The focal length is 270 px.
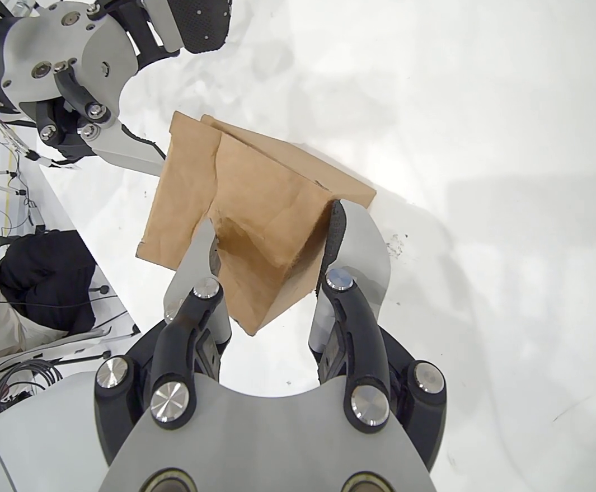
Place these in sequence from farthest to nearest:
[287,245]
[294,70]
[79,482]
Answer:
[79,482] → [294,70] → [287,245]

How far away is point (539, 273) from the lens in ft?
0.45

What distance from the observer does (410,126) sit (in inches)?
6.04

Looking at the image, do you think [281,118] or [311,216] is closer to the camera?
[311,216]

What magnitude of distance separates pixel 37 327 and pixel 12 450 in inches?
32.47

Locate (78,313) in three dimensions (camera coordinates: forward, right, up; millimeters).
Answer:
(907, -788, -245)

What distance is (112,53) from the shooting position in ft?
0.46

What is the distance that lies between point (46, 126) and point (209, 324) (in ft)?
0.46

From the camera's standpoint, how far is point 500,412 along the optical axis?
15.7 centimetres

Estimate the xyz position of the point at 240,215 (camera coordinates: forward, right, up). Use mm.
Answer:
(116, -27, 13)

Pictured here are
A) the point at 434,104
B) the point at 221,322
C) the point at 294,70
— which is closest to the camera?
the point at 221,322

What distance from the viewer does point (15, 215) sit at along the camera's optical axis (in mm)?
2083

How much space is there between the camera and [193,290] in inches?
3.24

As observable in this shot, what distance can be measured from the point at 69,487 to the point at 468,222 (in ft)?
1.53

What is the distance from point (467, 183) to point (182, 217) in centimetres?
15.1

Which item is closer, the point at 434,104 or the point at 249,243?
the point at 249,243

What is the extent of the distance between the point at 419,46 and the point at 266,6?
122 millimetres

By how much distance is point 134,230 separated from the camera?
12.06 inches

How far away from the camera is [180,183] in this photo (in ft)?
0.40

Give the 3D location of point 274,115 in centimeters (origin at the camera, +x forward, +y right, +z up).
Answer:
(19.4, -2.1, 9.8)

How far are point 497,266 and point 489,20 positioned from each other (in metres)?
0.13

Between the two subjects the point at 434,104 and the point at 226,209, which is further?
the point at 434,104

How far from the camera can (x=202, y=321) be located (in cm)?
7.6
